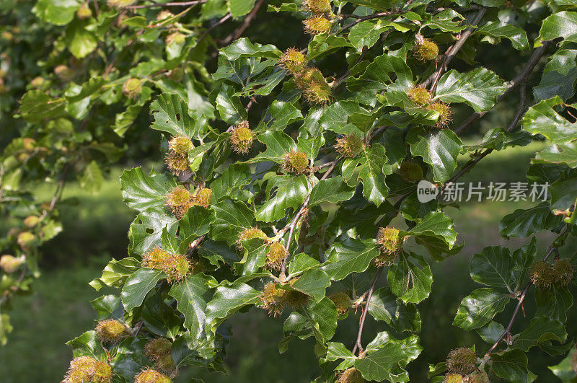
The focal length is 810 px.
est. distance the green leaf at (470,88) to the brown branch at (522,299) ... 8.3 in
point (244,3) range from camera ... 36.6 in
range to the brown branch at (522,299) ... 31.1 in
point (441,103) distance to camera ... 31.1 in
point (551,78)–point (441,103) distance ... 4.5 in
